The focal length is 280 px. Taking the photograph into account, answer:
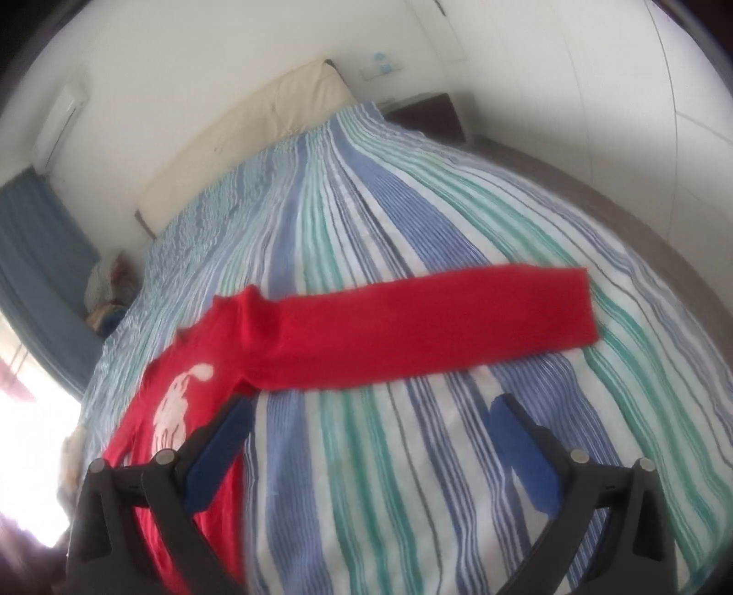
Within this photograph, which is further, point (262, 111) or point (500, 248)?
point (262, 111)

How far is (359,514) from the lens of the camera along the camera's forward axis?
0.519ft

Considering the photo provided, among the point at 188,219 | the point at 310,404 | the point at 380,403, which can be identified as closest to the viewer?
the point at 380,403

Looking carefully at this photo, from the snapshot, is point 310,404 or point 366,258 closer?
point 310,404

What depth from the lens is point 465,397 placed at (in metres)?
0.182

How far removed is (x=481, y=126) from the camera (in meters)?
1.284

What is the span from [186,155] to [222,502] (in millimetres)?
1850

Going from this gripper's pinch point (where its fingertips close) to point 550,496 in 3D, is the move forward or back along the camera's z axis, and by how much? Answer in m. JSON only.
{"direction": "back", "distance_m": 0.075}

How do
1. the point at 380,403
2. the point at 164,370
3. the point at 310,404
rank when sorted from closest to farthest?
the point at 380,403 < the point at 310,404 < the point at 164,370

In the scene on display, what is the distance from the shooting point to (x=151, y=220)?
1465 millimetres

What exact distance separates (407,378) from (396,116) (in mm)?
1386

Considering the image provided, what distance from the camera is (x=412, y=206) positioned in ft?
1.131

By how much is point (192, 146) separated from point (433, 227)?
1.750 m

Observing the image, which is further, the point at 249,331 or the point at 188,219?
the point at 188,219

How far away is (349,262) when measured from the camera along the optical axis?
0.343 m

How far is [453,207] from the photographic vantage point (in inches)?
11.83

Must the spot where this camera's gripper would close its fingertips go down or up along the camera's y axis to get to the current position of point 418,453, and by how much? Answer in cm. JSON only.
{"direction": "down", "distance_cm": 5.6}

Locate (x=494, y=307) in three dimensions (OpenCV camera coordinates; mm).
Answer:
(97, -6, 207)

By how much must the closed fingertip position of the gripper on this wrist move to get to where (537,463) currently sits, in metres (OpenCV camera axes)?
(0.050, 0.008, -0.063)

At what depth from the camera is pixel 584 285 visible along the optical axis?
0.173 metres

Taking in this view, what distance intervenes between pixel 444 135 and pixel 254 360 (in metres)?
1.476

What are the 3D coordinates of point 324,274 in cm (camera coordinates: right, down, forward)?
(-5.9, -5.3, 35.7)

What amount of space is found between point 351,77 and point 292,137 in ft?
1.779

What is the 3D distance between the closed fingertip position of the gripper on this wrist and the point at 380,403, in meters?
0.085

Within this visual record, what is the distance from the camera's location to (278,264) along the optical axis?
1.453 feet

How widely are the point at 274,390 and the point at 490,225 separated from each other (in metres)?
0.278

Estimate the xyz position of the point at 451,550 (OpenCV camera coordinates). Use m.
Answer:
(0.048, 0.139, 0.119)
